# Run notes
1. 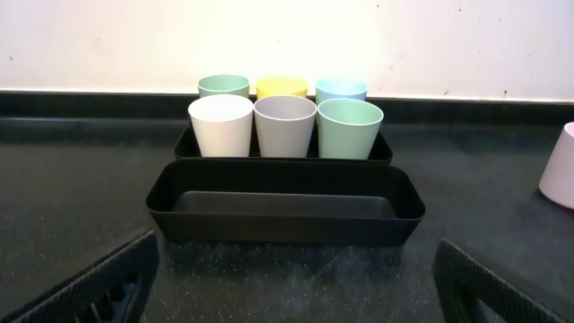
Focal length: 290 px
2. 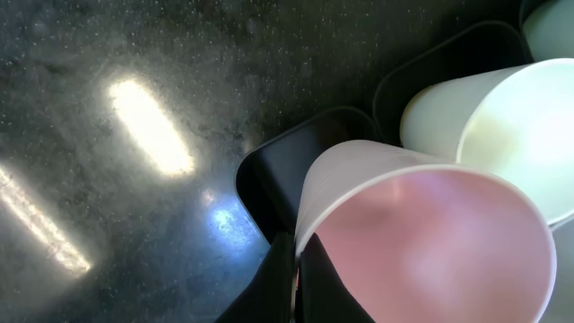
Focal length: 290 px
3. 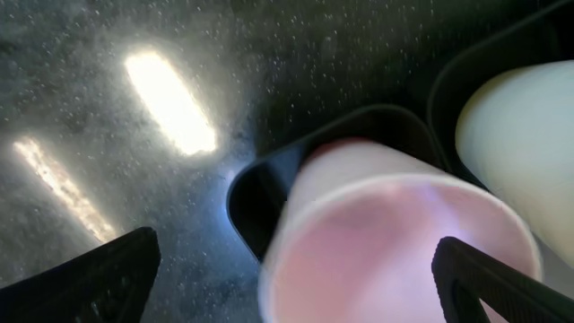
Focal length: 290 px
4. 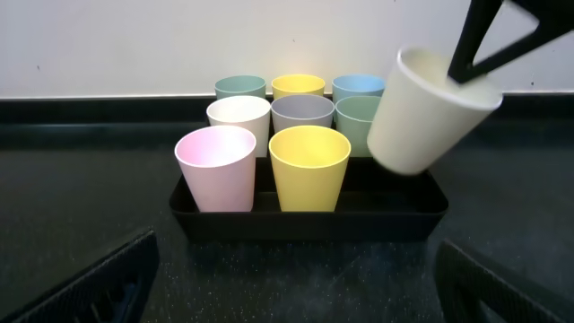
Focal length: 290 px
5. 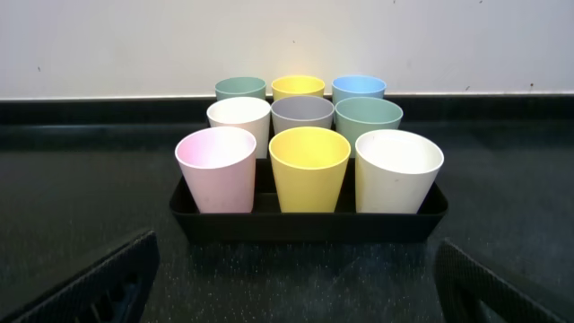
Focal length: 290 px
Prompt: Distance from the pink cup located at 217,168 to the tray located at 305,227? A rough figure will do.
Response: roughly 10 cm

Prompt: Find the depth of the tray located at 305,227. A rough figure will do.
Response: roughly 27 cm

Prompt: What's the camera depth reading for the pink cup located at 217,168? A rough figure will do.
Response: roughly 24 cm

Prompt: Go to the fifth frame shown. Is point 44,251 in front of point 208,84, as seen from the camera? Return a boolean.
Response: true

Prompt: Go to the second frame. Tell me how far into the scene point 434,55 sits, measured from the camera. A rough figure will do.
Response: roughly 20 cm

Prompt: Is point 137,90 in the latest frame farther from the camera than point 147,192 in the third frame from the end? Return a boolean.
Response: true

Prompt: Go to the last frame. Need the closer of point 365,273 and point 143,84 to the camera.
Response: point 365,273

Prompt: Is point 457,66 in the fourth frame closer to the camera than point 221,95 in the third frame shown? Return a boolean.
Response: false

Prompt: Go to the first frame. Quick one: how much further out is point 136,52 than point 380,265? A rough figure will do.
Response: roughly 19 cm

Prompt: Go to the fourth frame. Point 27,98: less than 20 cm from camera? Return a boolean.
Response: false

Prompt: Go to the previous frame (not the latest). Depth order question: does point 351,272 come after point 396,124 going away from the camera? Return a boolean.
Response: true

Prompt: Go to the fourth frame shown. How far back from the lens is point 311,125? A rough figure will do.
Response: roughly 32 cm

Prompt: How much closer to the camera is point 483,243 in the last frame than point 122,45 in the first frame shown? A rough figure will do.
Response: 17 cm

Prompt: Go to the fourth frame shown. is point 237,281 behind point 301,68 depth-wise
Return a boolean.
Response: false

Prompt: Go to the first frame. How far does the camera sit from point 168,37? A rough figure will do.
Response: roughly 44 cm

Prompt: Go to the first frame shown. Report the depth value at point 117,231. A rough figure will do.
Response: roughly 29 cm

